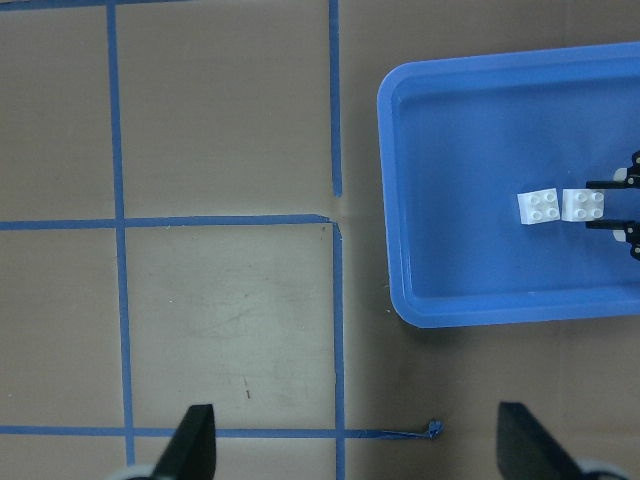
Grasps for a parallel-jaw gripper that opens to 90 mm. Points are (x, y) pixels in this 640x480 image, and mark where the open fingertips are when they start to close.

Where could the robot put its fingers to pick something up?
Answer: [[521, 239], [548, 175]]

